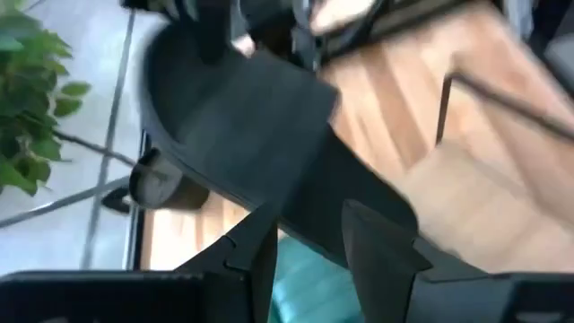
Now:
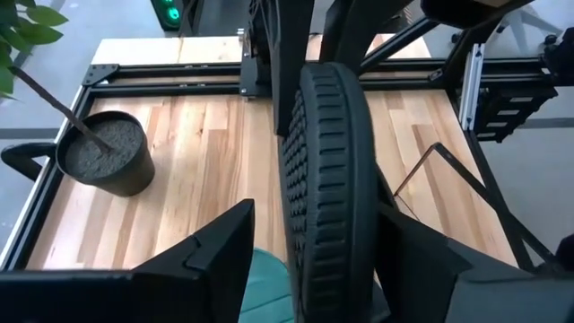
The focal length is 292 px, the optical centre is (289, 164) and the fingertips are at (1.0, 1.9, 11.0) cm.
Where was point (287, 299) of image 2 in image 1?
[339, 274]
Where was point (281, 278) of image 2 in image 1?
[324, 259]
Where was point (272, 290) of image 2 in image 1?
[324, 268]
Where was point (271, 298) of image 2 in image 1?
[325, 275]
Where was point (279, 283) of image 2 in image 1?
[326, 262]
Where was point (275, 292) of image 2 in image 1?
[327, 270]
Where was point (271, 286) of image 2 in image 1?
[322, 265]
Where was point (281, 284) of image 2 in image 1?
[328, 264]
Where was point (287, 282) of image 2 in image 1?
[330, 262]
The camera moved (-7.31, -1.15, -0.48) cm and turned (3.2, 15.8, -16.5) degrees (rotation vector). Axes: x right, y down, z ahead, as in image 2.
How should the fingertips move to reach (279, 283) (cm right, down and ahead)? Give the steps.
In image 1: (326, 262)
Lens distortion: small
Without the rotation = (326, 262) rotated by (-3.2, -15.8, 16.5) degrees = (213, 277)
Shift in x = 213 − 279 = -66 px
Pixels from centre = 213 − 289 = -76 px
Depth = (focal length × move right − pixels from centre × move ahead) / shift = (292 × (-7.31) − (-76) × (-0.48)) / (-66) = (-2134.52 − 36.48) / (-66) = -2171 / (-66) = 32.9 cm
Right of the camera = (x − centre x) × depth / focal length = (279 − 289) × 32.9 / 292 = -1.1 cm
Down from the camera = (y − centre y) × depth / focal length = (283 − 164) × 32.9 / 292 = 13.4 cm
Offset = (right, down, depth) − fingertips = (-1.1, 13.4, 32.9) − (1.0, 1.9, 11.0) = (-2.1, 11.5, 21.9) cm
Is that point where the fingertips would close? no
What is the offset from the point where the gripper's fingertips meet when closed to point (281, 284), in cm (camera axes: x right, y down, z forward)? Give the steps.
In image 1: (328, 264)
Lens distortion: small
Without the rotation = (328, 264) rotated by (-3.2, -15.8, 16.5) degrees = (214, 280)
Shift in x = 214 − 281 = -67 px
Pixels from centre = 214 − 289 = -75 px
Depth = (focal length × move right − pixels from centre × move ahead) / shift = (292 × (-7.31) − (-75) × (-0.48)) / (-67) = (-2134.52 − 36) / (-67) = -2170.52 / (-67) = 32.4 cm
Right of the camera ≈ -0.9 cm
Down from the camera ≈ 13.5 cm
Offset = (right, down, depth) − fingertips = (-0.9, 13.5, 32.4) − (1.0, 1.9, 11.0) = (-1.9, 11.6, 21.4) cm
Is that point where the fingertips would close? no
